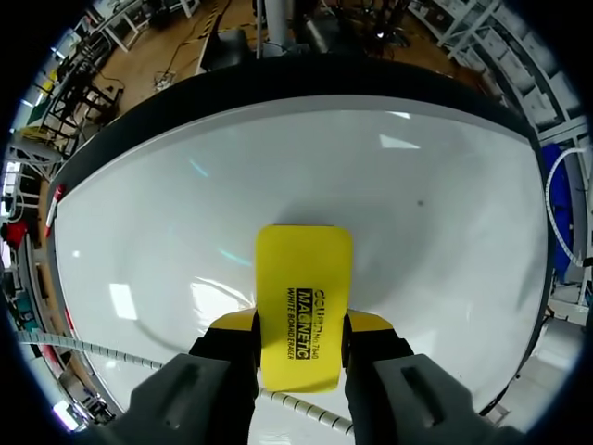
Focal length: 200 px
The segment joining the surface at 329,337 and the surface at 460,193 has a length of 15.6cm.
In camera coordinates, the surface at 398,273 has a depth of 12.4cm.
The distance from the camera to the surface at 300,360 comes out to 8.8cm.
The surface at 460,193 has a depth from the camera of 12.7cm.
